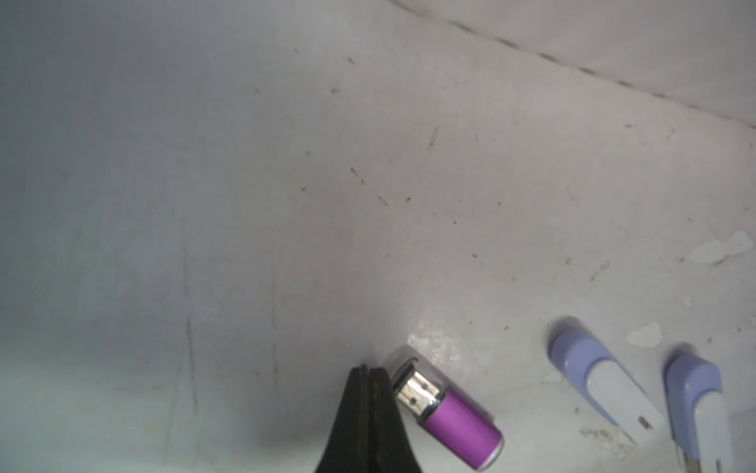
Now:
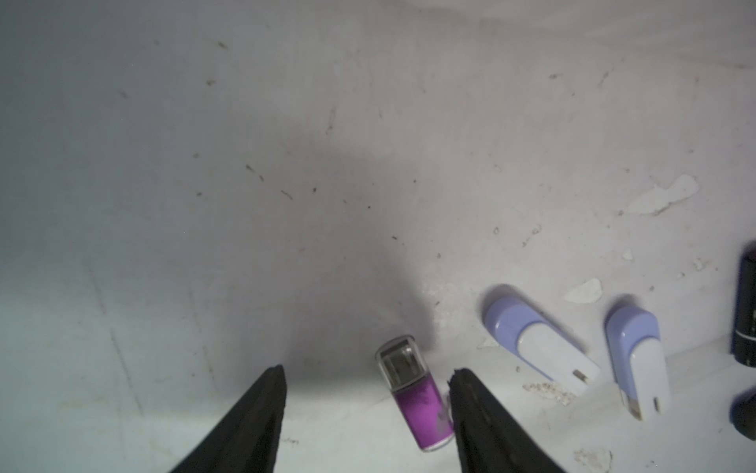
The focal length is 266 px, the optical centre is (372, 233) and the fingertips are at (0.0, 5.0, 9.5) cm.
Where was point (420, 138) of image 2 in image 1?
[508, 164]
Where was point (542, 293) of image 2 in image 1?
[605, 331]
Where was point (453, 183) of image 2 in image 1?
[534, 210]
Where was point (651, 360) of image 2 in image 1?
[715, 416]
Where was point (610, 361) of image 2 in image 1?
[668, 414]
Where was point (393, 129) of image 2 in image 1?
[486, 153]
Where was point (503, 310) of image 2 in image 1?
[574, 341]
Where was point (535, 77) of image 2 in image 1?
[612, 125]
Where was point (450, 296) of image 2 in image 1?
[519, 322]
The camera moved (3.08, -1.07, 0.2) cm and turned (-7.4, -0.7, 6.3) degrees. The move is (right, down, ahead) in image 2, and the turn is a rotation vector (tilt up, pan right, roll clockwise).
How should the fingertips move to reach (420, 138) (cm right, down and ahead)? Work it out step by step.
Same point in image 1: (508, 164)
Lens distortion: small
With the camera's turn undone = (508, 164) rotated by (7.4, 0.7, -6.3) degrees = (508, 109)
Parallax in x = 508 - 420 = 88 px
Pixels from centre = 508 - 372 = 136 px
Depth = (focal length × move right - pixels from centre × move ahead) / parallax = (266 × 3.08 - 136 × 0.2) / 88 = (819.28 - 27.2) / 88 = 792.08 / 88 = 9.0 cm
Right of the camera ≈ 1.6 cm
Down from the camera ≈ -3.0 cm
Offset = (right, down, depth) - fingertips = (1.6, -3.0, 9.0) - (0.0, 5.0, 9.5) = (1.6, -8.0, -0.5) cm
Between the fingers? no
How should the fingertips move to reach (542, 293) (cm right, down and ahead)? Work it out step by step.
Same point in image 1: (605, 331)
Lens distortion: small
With the camera's turn undone = (605, 331) rotated by (7.4, 0.7, -6.3) degrees = (611, 269)
Parallax in x = 611 - 542 = 69 px
Pixels from centre = 611 - 372 = 239 px
Depth = (focal length × move right - pixels from centre × move ahead) / parallax = (266 × 3.08 - 239 × 0.2) / 69 = (819.28 - 47.8) / 69 = 771.48 / 69 = 11.2 cm
Right of the camera = (x - centre x) × depth / focal length = (542 - 372) × 11.2 / 266 = 7.2 cm
Down from the camera = (y - centre y) × depth / focal length = (293 - 233) × 11.2 / 266 = 2.5 cm
Offset = (right, down, depth) - fingertips = (7.2, 2.5, 11.2) - (0.0, 5.0, 9.5) = (7.2, -2.5, 1.7) cm
Between the fingers? no
